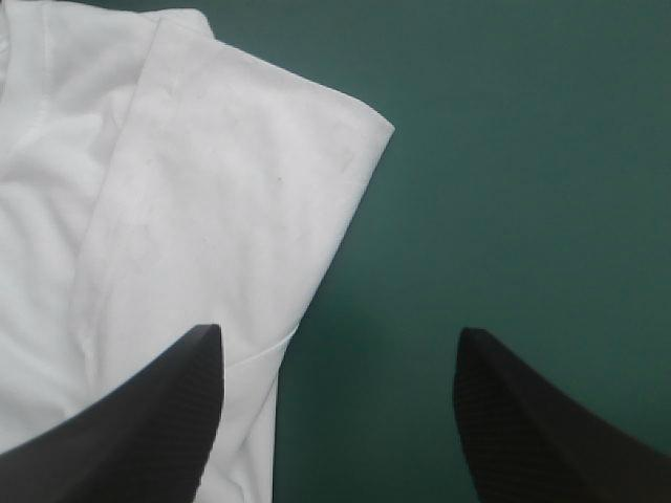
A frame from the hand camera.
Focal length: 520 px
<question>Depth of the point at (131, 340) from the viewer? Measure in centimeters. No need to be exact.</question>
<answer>approx. 28 centimeters</answer>
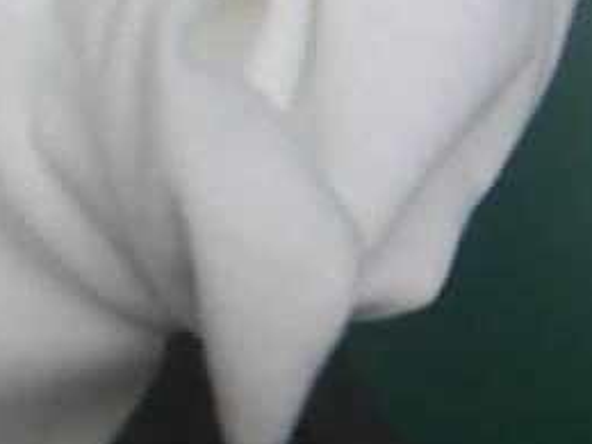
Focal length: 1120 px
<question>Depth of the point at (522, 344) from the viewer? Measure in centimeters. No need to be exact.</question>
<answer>approx. 24 centimeters</answer>
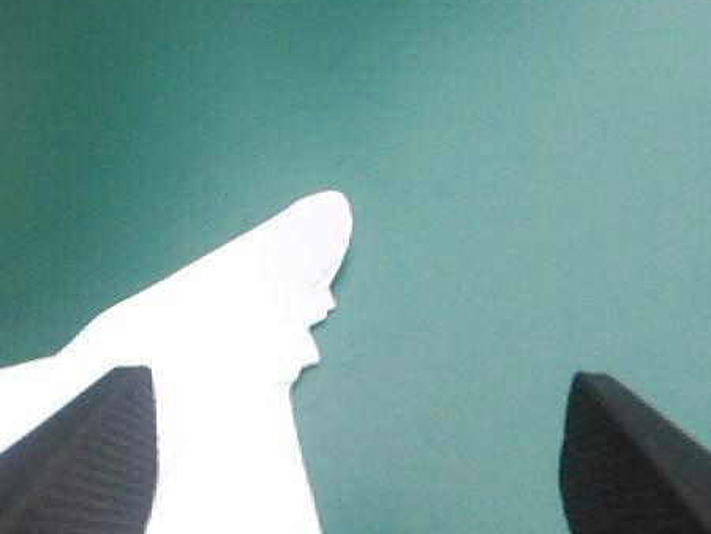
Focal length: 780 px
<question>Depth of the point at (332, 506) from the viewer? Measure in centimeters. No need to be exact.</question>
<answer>approx. 38 centimeters</answer>
